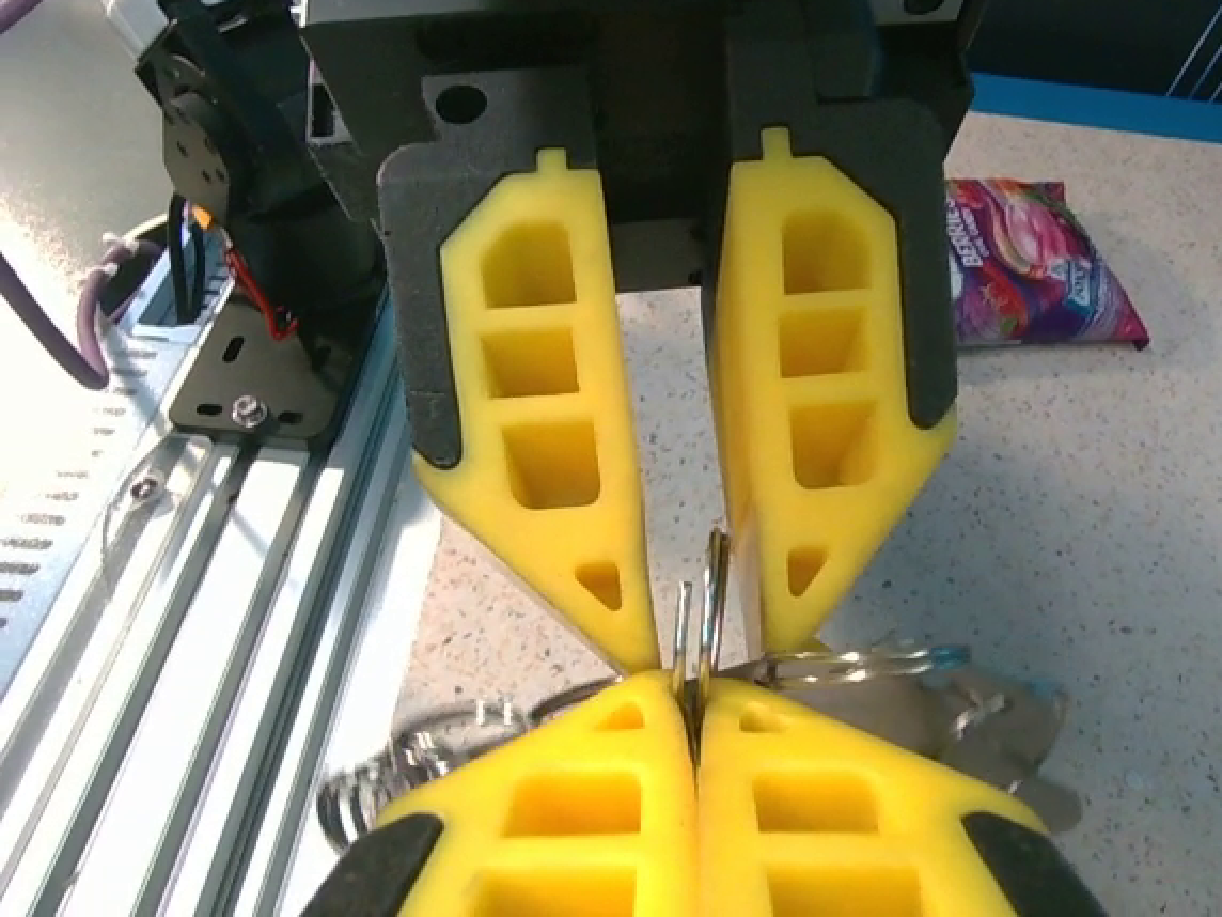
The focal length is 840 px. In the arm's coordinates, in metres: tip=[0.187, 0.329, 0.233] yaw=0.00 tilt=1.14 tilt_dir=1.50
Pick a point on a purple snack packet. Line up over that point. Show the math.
Purple snack packet: pixel (1032, 276)
Where the gripper would land: below the picture
Error right in the picture ≈ 0.211 m
Error up in the picture ≈ 0.308 m
Picture right, in the arm's axes = (cos(yaw), sin(yaw)) = (cos(0.00), sin(0.00)) = (1.000, 0.000)
Picture up, in the arm's axes = (-sin(yaw), cos(yaw)) = (0.000, 1.000)
Move = error right · picture right + error up · picture up = 0.211 · (1.000, 0.000) + 0.308 · (0.000, 1.000) = (0.211, 0.308) m
Goal = tip + move = (0.187, 0.329) + (0.211, 0.308) = (0.398, 0.637) m
Length of the move = √(0.211² + 0.308²) = 0.373 m
Lined up to begin with (within 0.02 m)? 0.373 ≥ 0.02, so no
